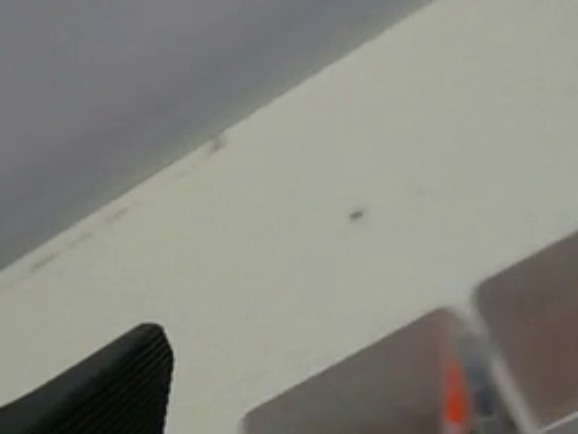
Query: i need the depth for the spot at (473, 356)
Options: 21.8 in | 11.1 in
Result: 11.1 in
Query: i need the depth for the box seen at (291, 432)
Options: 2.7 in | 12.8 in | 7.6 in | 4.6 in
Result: 12.8 in
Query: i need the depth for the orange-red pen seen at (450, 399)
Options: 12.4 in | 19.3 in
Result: 12.4 in
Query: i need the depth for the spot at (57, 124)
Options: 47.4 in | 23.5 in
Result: 23.5 in
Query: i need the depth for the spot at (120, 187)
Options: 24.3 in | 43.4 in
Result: 24.3 in
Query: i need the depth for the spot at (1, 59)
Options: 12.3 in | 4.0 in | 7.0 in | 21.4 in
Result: 21.4 in
